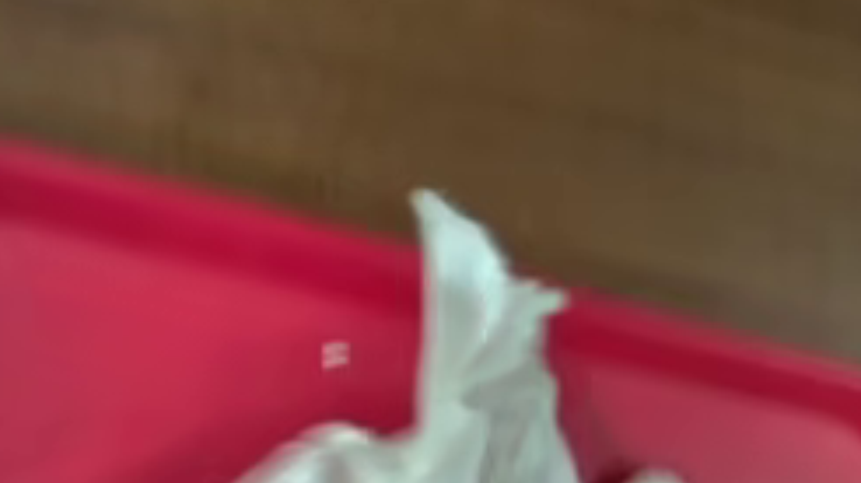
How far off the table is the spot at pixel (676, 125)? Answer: 0 millimeters.
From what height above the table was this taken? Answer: 256 millimeters.
